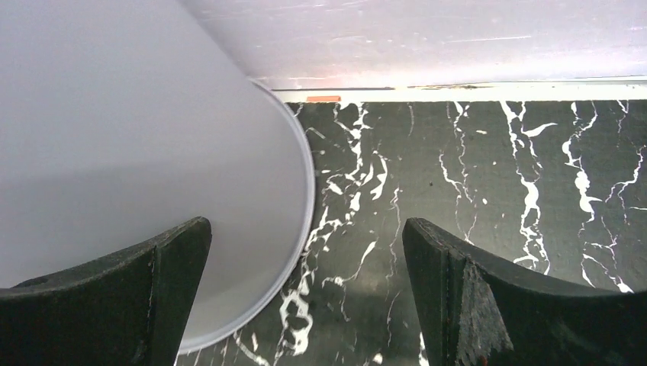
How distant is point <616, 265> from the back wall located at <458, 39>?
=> approx. 18.1 cm
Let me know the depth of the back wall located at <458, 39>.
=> approx. 23.1 cm
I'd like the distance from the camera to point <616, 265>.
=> approx. 20.9 cm
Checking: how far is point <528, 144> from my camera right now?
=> approx. 24.2 cm
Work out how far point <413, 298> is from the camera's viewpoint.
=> approx. 23.0 cm
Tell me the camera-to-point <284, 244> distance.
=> approx. 26.0 cm
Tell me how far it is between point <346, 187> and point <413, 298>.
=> approx. 9.5 cm
